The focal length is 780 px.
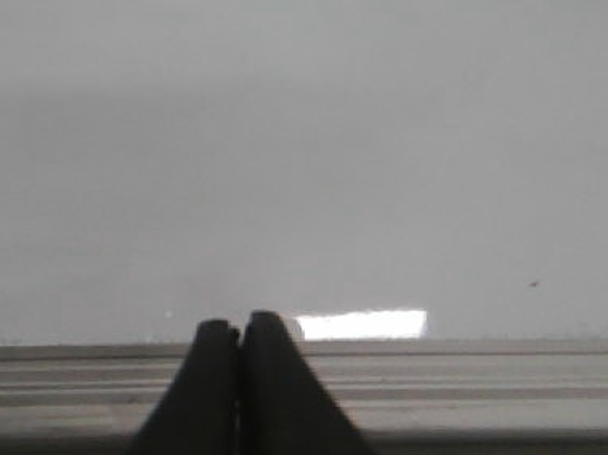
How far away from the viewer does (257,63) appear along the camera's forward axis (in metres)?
0.197

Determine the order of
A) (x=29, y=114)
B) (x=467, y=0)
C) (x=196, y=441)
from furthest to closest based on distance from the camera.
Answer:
(x=467, y=0)
(x=29, y=114)
(x=196, y=441)

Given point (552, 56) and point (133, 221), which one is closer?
point (133, 221)

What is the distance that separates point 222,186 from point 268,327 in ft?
0.286

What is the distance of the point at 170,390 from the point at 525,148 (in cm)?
14.1

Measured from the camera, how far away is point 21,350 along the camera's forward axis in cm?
17.6

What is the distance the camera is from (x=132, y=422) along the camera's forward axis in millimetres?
168

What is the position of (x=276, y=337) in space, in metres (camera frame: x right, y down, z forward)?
(-0.004, 0.015, 0.107)

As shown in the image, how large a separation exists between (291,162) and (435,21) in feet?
0.177

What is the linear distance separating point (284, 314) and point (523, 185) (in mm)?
70

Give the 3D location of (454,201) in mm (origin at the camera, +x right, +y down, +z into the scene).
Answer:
(38, -7, 203)

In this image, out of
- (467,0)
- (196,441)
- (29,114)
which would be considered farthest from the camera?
(467,0)

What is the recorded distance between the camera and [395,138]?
20.2cm

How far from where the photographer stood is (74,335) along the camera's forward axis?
0.187 meters

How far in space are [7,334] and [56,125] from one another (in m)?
0.051

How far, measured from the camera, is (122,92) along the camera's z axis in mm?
191

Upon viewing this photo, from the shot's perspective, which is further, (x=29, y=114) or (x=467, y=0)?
(x=467, y=0)

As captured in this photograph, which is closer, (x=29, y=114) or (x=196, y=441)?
(x=196, y=441)

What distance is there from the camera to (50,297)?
186 millimetres

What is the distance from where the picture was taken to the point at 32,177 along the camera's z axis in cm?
18.7

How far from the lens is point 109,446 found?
0.168 m

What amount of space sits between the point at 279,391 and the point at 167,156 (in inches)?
4.36

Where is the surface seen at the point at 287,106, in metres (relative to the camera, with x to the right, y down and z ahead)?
(-0.004, -0.031, 0.198)
